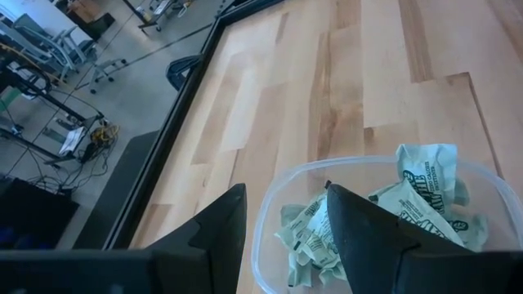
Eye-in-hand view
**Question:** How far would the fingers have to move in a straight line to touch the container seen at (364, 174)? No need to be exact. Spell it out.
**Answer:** Thirteen centimetres

